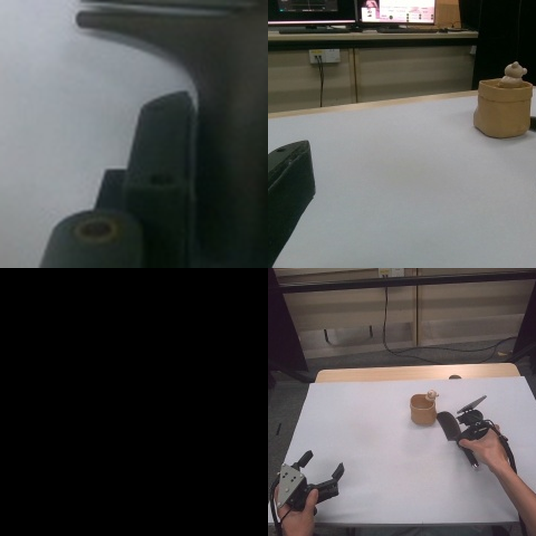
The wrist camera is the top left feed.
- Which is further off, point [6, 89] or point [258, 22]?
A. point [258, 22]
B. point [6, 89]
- B
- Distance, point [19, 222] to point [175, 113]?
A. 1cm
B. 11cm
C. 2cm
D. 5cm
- D
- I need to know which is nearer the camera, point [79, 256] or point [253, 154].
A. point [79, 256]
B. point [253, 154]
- A
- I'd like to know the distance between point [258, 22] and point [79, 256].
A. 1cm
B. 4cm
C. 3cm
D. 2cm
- B
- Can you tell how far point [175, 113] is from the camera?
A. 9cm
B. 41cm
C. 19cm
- A
